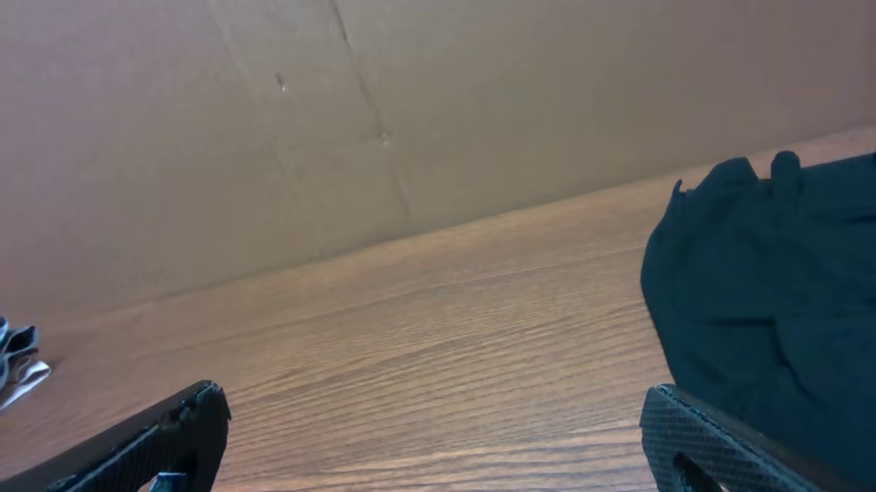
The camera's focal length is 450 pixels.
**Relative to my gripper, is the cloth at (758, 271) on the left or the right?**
The answer is right.

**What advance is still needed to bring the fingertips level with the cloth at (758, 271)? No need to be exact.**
I'd say 25cm.

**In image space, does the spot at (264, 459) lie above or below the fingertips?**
The spot at (264, 459) appears below the fingertips in the image.

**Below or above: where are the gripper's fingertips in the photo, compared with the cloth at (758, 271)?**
The gripper's fingertips appear below the cloth at (758, 271) in the photo.

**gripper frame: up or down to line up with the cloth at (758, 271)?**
It's down.

